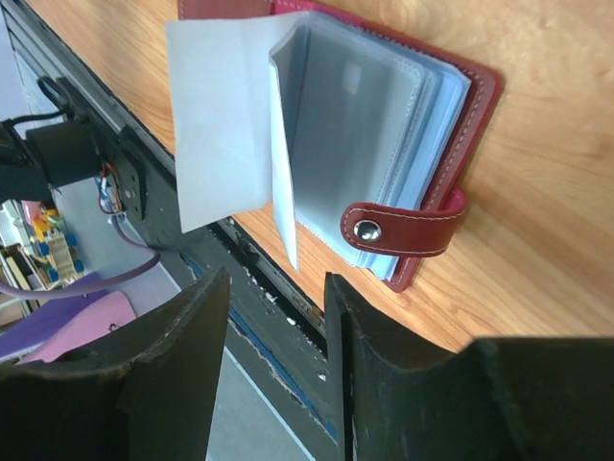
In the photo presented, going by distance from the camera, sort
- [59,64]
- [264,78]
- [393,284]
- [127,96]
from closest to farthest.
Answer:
1. [264,78]
2. [393,284]
3. [127,96]
4. [59,64]

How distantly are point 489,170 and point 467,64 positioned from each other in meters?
0.04

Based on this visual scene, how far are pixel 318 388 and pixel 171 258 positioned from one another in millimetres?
205

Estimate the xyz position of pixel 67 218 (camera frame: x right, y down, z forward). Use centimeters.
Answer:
(-46.1, -2.3, 77.0)

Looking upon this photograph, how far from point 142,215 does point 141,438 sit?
381mm

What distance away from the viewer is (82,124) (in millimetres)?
414

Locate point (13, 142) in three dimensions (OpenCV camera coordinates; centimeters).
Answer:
(-26.5, -7.9, 35.9)

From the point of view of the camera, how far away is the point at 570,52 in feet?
0.38

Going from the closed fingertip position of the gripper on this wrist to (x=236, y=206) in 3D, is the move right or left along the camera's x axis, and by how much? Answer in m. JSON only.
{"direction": "left", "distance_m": 0.024}

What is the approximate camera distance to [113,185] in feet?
1.45

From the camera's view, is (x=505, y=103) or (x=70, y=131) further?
(x=70, y=131)

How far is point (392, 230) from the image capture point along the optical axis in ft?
0.48

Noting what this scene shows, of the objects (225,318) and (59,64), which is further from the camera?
(59,64)

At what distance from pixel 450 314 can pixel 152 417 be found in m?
0.14

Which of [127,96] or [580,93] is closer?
[580,93]

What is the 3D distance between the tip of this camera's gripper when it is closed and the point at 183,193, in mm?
63

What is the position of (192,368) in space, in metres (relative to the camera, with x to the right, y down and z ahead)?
(-0.027, 0.032, 0.094)

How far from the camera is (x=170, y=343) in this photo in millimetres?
81

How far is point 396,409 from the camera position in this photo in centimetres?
5.1

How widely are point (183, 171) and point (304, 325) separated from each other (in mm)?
152

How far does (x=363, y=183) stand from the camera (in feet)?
0.57

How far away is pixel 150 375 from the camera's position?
0.07 metres

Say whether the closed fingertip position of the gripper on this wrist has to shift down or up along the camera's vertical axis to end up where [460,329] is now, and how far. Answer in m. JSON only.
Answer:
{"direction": "down", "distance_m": 0.026}

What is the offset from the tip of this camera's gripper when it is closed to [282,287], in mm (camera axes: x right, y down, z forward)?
(-6, 23, 141)

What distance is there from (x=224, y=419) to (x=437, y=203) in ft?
1.42

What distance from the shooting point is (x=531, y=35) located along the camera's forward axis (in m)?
0.12

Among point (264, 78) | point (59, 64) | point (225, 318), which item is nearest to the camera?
point (225, 318)
